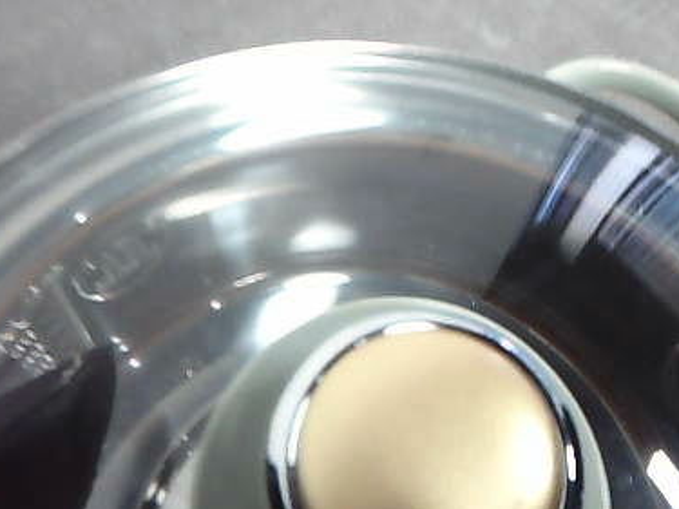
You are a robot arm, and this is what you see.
**I want to know how far the steamer handle at (654, 102) is from the camera. (in cm)**
24.5

**The spot at pixel (448, 489) and the spot at pixel (466, 183): how much farther off is the second one, in cm?**
10.9

**From the spot at pixel (448, 489), how far is the spot at pixel (89, 149), in cm?**
13.0

**How far from the camera would you say the spot at pixel (118, 430) is, in cm?**
20.8

